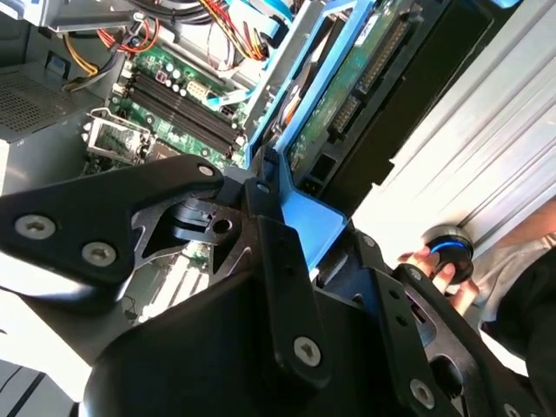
Operator: What's the distance from my viewpoint to the spot at pixel (115, 37)?
1: 33 cm 2: 15 cm
Robot: 1
Operator: Is the spot at pixel (392, 228) in excess of 29 cm from the lens?
1: Yes 2: No
Robot: 1
Operator: Is the separation between the spot at pixel (184, 124) and the camera under 80 cm?
1: Yes 2: No
Robot: 1
Operator: What's the camera-distance offset of the spot at pixel (401, 296) beyond the spot at pixel (96, 300)?
1: 2 cm 2: 3 cm 3: 5 cm
Robot: 2
Operator: Now find how far the spot at pixel (115, 37) is from the spot at pixel (237, 52).
1: 25 cm 2: 12 cm 3: 6 cm
Robot: 2
Operator: which of the spot at pixel (265, 86) and the spot at pixel (237, 52) does the camera see from farther away
1: the spot at pixel (265, 86) 2: the spot at pixel (237, 52)
Robot: 2
